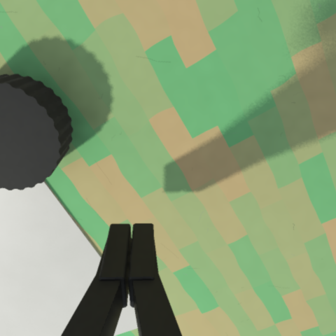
camera distance the point at (291, 169) minus the point at (24, 113)	4.7 cm
depth reading for the cap at (7, 130)	10.6 cm
measured depth of the point at (259, 189)	15.5 cm
lens-to-point at (249, 134) distance	14.0 cm
depth reading for the point at (59, 176)	14.2 cm
the point at (161, 323) or the point at (227, 276) farther away	the point at (227, 276)
